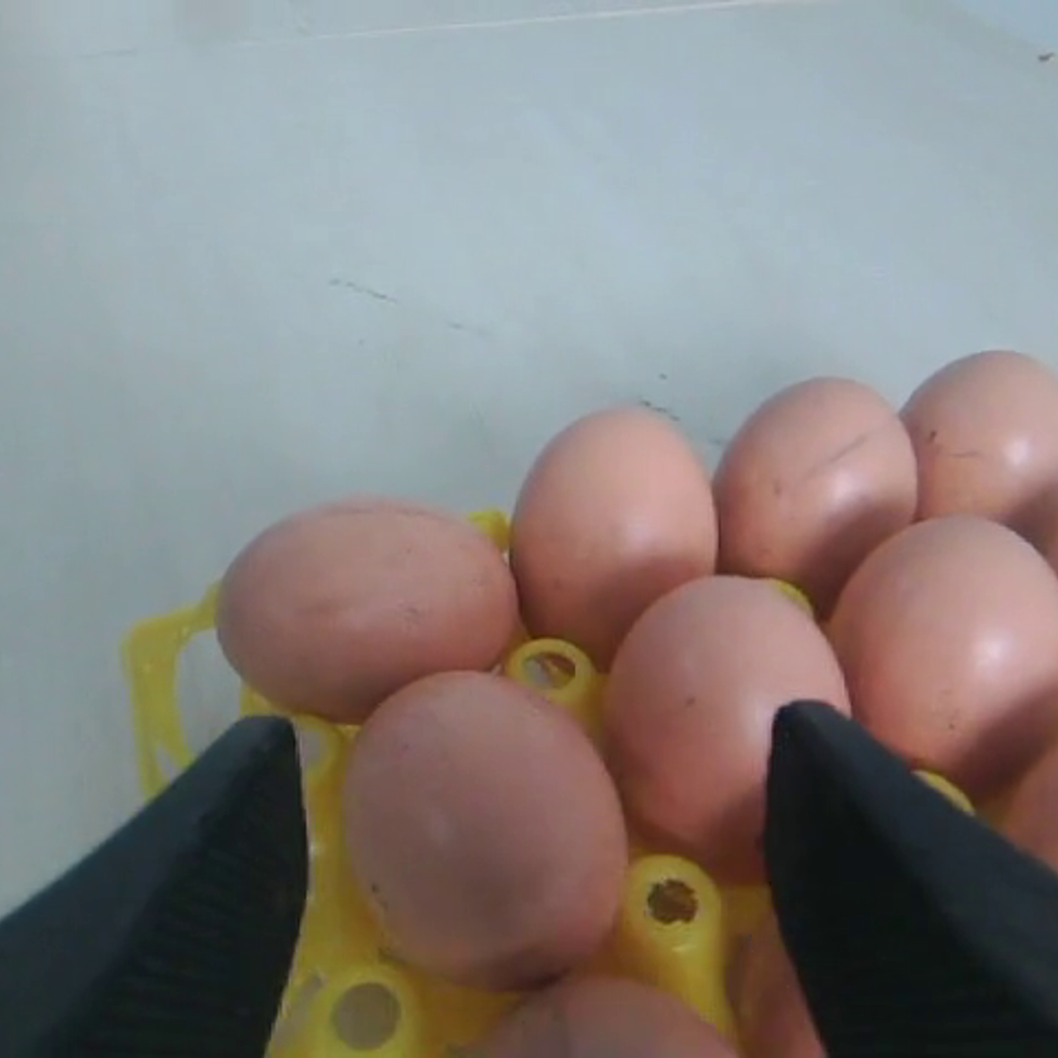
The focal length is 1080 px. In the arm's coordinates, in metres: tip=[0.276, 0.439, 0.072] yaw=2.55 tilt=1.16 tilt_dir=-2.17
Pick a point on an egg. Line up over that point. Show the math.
Egg: pixel (479, 827)
Where the gripper would land: (516, 962)
Gap right in the image ≈ -0.006 m
Gap up in the image ≈ 0.016 m
Image right, in the arm's axes = (cos(yaw), sin(yaw)) = (cos(2.55), sin(2.55)) = (-0.830, 0.558)
Image up, in the arm's axes = (-sin(yaw), cos(yaw)) = (-0.558, -0.830)
Move = gap right × image right + gap up × image up = -0.006 × (-0.830, 0.558) + 0.016 × (-0.558, -0.830) = (-0.004, -0.017) m
New position = tip + move = (0.276, 0.439) + (-0.004, -0.017) = (0.272, 0.422) m
Distance to move = √((-0.004)² + (-0.017)²) = 0.017 m
Lined up before the move (within 0.02 m)? 0.017 < 0.02, so yes
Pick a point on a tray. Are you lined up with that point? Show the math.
Tray: pixel (173, 662)
Where the gripper would land: (516, 962)
Gap right in the image ≈ -0.067 m
Gap up in the image ≈ 0.069 m
Image right, in the arm's axes = (cos(yaw), sin(yaw)) = (cos(2.55), sin(2.55)) = (-0.830, 0.558)
Image up, in the arm's axes = (-sin(yaw), cos(yaw)) = (-0.558, -0.830)
Move = gap right × image right + gap up × image up = -0.067 × (-0.830, 0.558) + 0.069 × (-0.558, -0.830) = (0.017, -0.095) m
New position = tip + move = (0.276, 0.439) + (0.017, -0.095) = (0.293, 0.344) m
Distance to move = √(0.017² + (-0.095)²) = 0.097 m
Lined up (within 0.02 m)? 0.097 ≥ 0.02, so no
